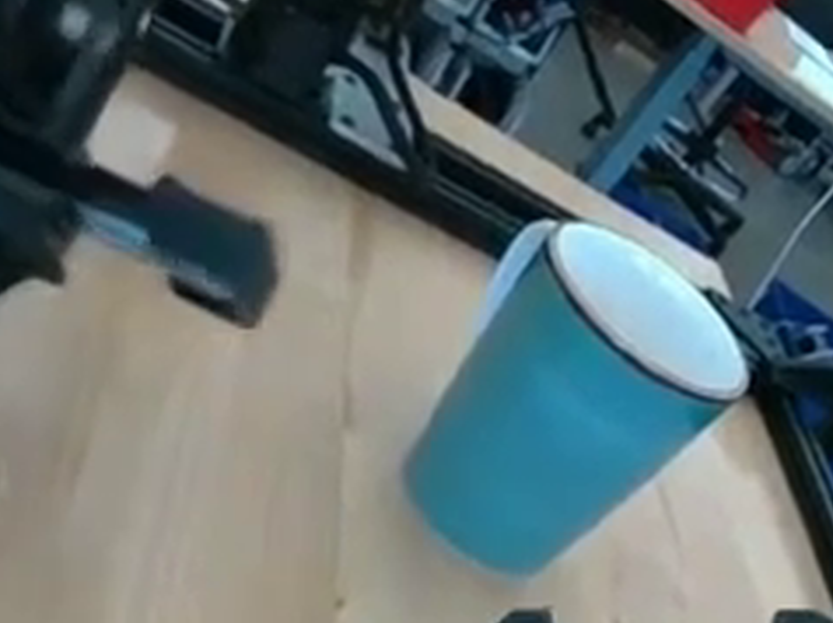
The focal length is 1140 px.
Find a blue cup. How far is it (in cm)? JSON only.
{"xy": [600, 372], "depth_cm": 39.0}
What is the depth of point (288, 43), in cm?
56.7
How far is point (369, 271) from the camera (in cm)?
55.6
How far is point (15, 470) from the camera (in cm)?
34.5
